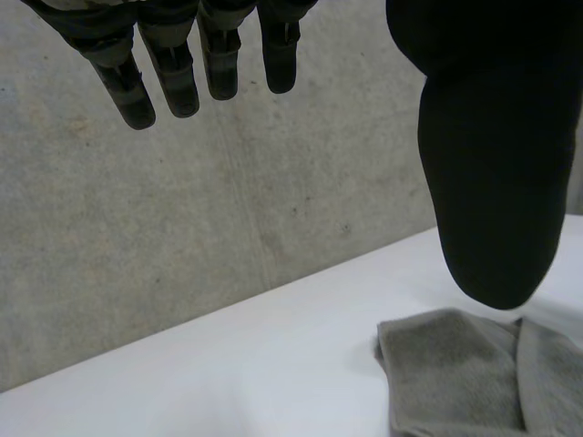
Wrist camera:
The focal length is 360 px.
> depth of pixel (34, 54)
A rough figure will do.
58 centimeters.
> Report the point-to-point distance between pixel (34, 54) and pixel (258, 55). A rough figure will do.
38 centimeters.
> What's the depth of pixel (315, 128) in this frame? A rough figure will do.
77 centimeters.
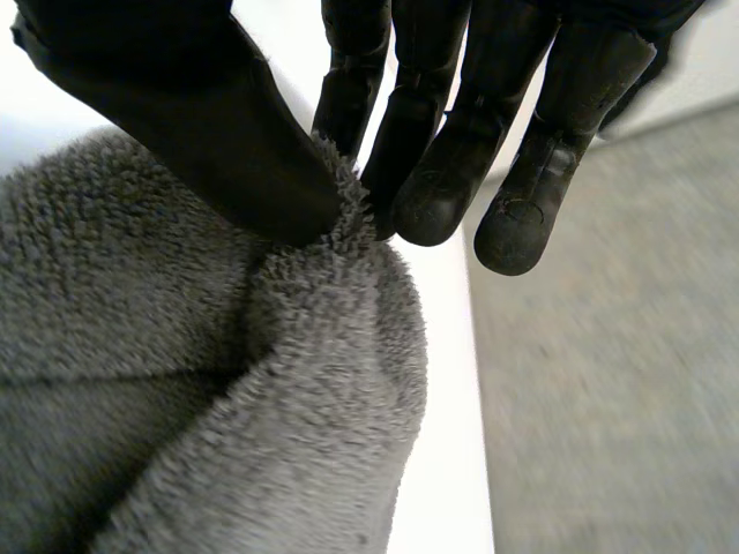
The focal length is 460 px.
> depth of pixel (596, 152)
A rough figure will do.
79 centimeters.
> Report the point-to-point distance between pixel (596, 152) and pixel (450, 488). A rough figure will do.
61 centimeters.
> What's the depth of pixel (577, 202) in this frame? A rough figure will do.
75 centimeters.
